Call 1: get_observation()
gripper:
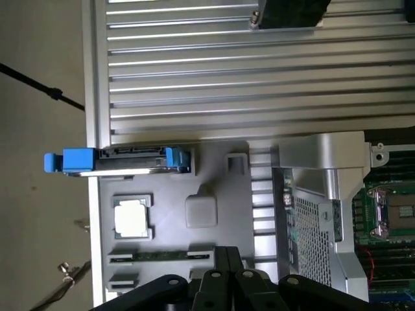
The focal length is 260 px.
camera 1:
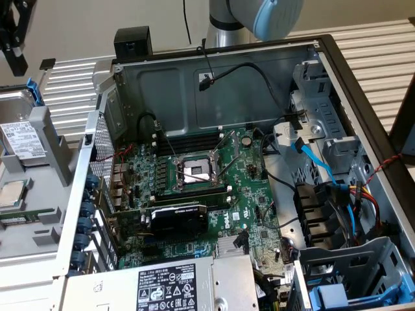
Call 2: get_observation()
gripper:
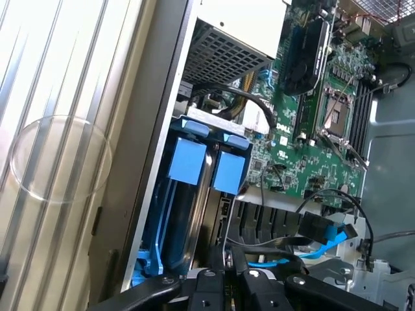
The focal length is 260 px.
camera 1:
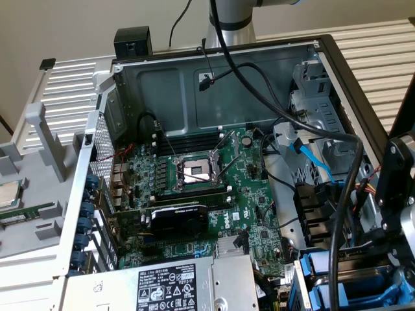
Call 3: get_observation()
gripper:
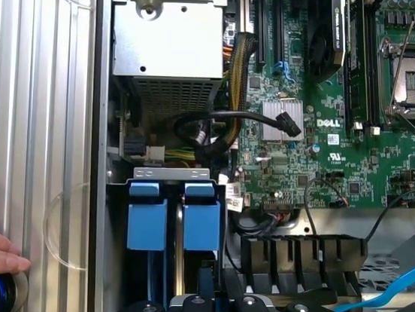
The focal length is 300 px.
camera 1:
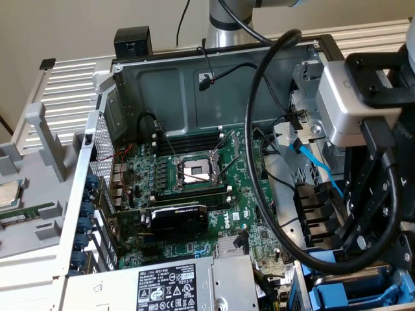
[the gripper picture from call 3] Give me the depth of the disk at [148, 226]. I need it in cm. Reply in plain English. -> About 16.8 cm from the camera.
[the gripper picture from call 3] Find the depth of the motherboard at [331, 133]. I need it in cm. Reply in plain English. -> Roughly 33.4 cm from the viewpoint.
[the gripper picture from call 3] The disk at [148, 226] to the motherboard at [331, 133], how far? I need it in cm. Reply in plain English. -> Around 24.8 cm.
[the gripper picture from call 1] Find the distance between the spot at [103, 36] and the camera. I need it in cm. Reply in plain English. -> It's 38.3 cm away.
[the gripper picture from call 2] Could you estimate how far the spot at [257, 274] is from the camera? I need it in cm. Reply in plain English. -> 10.8 cm or so.
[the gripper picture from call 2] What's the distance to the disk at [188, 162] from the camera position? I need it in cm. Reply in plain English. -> 16.2 cm or so.
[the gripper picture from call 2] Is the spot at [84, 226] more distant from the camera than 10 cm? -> yes
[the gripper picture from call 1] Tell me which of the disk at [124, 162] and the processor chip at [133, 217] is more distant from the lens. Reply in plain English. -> The processor chip is farther.
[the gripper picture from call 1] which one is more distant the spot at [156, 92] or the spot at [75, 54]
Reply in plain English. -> That would be the spot at [75, 54].
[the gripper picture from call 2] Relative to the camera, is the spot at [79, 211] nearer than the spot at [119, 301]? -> no
